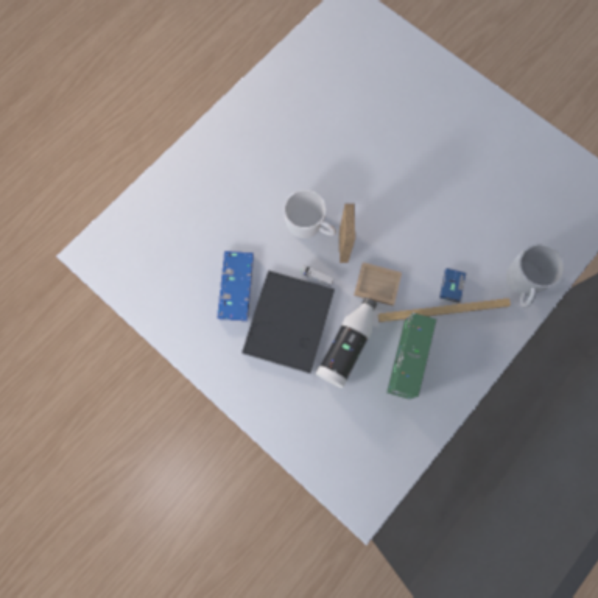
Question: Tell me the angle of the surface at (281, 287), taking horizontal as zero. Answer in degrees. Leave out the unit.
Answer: 0

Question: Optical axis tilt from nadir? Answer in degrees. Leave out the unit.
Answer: 14

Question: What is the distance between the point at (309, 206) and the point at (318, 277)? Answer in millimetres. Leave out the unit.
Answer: 170

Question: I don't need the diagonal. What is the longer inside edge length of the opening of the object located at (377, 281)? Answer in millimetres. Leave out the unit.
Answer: 70

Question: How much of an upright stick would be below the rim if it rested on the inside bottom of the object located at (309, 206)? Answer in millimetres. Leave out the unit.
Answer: 66

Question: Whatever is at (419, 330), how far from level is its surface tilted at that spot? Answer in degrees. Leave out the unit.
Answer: 0

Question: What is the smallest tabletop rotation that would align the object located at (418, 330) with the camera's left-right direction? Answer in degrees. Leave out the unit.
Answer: 74

